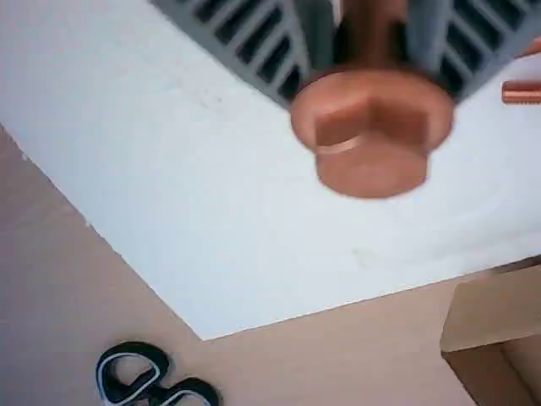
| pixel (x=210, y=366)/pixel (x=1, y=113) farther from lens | Pixel (x=210, y=366) |
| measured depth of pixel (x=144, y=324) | 285 millimetres |
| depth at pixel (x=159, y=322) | 285 millimetres |
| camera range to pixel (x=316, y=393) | 286 millimetres |
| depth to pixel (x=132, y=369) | 279 millimetres |
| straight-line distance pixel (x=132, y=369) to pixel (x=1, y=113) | 193 millimetres |
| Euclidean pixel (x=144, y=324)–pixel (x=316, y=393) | 138 millimetres |
